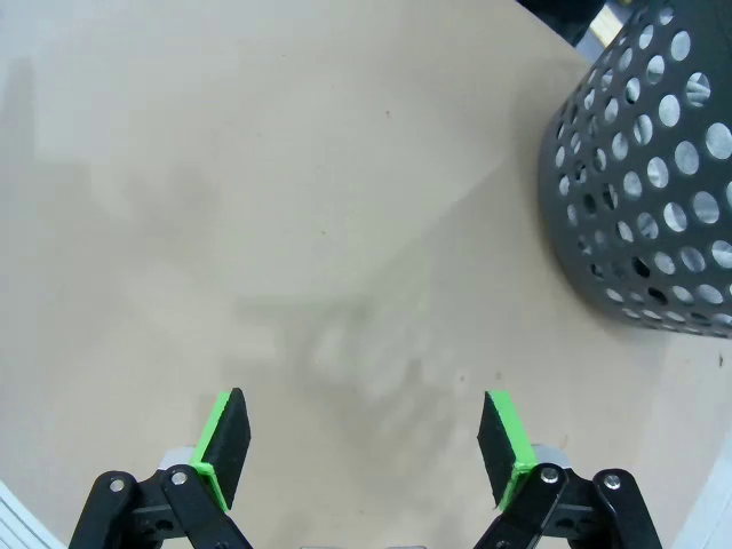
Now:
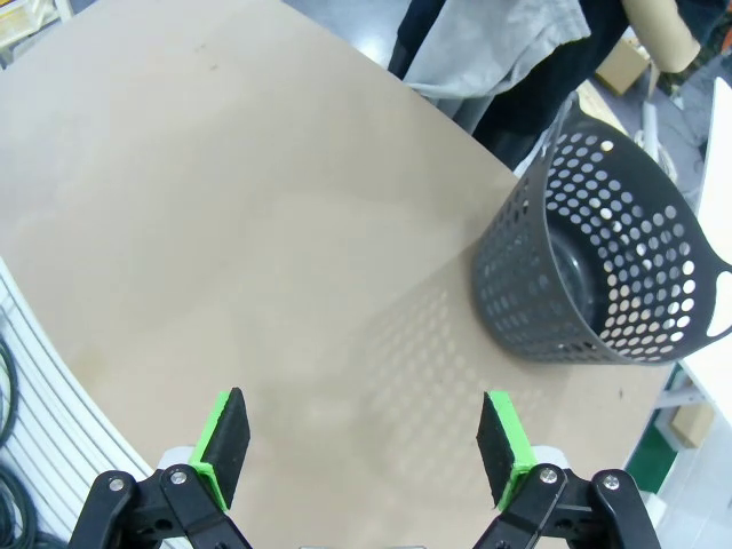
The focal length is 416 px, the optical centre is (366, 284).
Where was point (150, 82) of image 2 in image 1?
out of view
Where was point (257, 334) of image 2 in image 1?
[173, 321]
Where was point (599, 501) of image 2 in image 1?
on the gripper
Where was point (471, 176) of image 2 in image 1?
[515, 41]
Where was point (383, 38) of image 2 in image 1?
out of view
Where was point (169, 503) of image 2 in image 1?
on the gripper
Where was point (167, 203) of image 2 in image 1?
[37, 121]
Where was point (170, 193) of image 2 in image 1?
[43, 107]
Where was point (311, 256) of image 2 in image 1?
[260, 171]
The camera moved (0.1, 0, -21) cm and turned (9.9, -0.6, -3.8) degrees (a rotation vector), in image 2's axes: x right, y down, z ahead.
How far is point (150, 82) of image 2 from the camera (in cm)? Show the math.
Same point in image 1: out of view, so can't triangulate
Estimated depth ≈ 50.0 cm
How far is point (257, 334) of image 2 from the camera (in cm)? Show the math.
Same point in image 1: (173, 321)
Lens distortion: too large to triangulate
Estimated depth ≈ 43.4 cm
